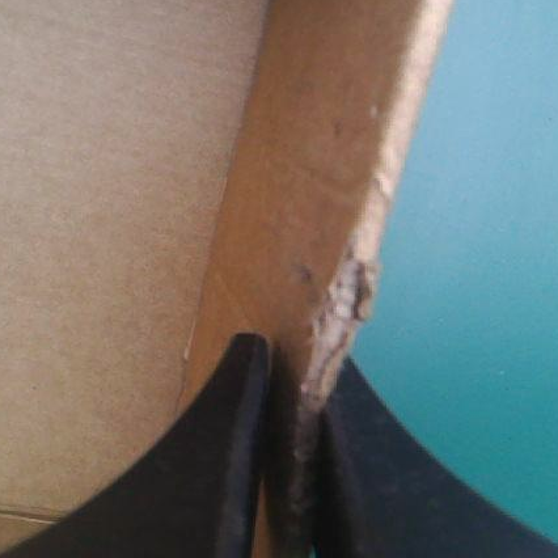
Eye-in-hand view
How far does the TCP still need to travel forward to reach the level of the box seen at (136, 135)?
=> Estimated 8 cm.
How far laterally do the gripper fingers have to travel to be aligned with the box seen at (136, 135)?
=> Roughly 4 cm to the left.
